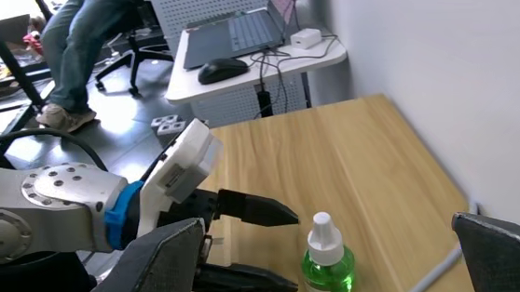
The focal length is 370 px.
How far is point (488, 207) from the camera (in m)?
0.327
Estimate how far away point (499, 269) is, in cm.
8.3
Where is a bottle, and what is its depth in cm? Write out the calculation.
Position in the image: (328, 263)
Edges: (305, 255), (352, 255)
Apparent size = 352 − 305 = 47 px
Real size ≈ 3.8 cm
Depth = focal length × real size / apparent size = 370 × 3.8 / 47 = 29.9 cm
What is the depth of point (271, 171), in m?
0.448
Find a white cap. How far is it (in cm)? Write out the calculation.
Position in the image: (326, 243)
Edges: (307, 238), (342, 238)
Apparent size = 342 − 307 = 35 px
Real size ≈ 2.6 cm
Depth = focal length × real size / apparent size = 370 × 2.6 / 35 = 27.5 cm
